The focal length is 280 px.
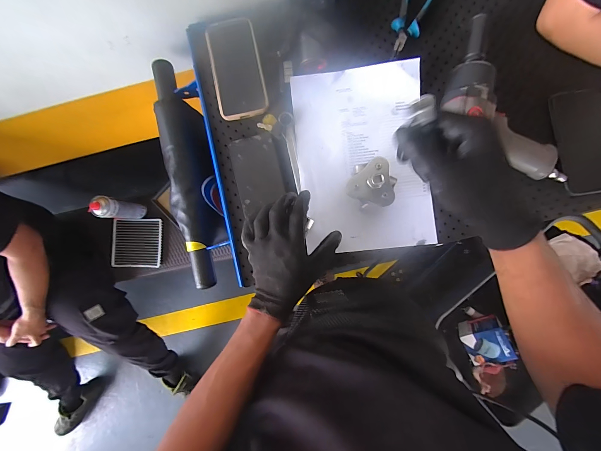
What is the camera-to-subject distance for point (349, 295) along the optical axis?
465 millimetres

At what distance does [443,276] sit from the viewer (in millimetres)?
758

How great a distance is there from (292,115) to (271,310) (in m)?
0.32

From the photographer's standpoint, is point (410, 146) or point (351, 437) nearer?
point (351, 437)

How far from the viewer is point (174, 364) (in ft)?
4.09

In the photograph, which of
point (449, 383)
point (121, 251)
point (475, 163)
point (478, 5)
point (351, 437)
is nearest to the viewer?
point (351, 437)

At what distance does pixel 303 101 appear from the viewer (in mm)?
468

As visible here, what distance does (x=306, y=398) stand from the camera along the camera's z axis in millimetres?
297

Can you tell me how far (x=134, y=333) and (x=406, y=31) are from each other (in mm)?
1237

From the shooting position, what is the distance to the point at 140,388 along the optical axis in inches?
55.38

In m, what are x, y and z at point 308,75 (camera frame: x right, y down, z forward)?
(0.012, -0.244, 0.458)

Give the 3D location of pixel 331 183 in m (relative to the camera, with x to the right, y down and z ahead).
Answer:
(0.051, -0.070, 0.466)

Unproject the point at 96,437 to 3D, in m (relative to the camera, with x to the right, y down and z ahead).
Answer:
(-0.991, 1.029, 1.365)

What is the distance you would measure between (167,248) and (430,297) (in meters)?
0.89

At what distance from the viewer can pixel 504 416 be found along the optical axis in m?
0.61

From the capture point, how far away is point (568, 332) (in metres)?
0.28

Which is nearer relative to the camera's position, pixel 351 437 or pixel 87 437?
pixel 351 437

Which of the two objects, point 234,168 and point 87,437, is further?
point 87,437

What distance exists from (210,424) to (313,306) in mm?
202

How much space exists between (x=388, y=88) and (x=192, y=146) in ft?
1.20

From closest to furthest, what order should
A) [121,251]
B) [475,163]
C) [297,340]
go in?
[475,163]
[297,340]
[121,251]

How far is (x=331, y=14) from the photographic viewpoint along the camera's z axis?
1.413 feet

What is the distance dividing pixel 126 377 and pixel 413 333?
1575 mm
